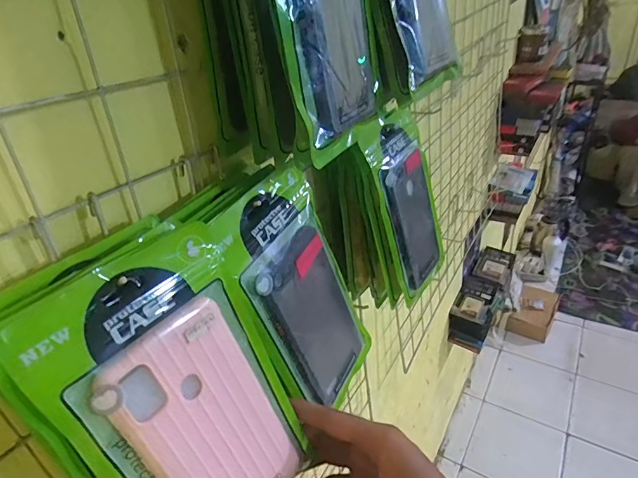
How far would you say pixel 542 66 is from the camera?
117.6 centimetres

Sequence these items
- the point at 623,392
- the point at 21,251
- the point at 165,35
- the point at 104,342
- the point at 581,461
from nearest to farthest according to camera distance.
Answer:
1. the point at 104,342
2. the point at 21,251
3. the point at 165,35
4. the point at 581,461
5. the point at 623,392

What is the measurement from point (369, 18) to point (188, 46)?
0.444 ft

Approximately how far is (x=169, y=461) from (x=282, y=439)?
0.09 meters

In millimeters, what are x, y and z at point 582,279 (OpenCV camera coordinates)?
(1434, 219, 2211)

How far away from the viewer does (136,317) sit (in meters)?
0.21

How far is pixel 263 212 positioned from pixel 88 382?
5.78 inches

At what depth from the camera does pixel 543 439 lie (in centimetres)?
150.1

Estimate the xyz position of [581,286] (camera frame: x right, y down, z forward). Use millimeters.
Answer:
(1419, 256, 2200)

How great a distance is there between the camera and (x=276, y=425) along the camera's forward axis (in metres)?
0.28

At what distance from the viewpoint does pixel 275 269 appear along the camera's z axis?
289 millimetres

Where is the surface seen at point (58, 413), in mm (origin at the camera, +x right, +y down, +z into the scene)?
(-120, 80, 187)

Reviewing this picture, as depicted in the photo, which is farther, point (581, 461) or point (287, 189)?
point (581, 461)

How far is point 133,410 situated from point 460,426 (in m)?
1.58

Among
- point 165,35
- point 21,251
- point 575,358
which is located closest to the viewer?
point 21,251

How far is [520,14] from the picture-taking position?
1143 millimetres

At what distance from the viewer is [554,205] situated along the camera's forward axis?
255.0cm

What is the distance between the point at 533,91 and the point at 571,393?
1.26m

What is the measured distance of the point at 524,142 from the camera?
1211mm

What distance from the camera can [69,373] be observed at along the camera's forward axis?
0.19 m

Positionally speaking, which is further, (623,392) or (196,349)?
(623,392)

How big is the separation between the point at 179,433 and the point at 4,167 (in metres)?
0.17
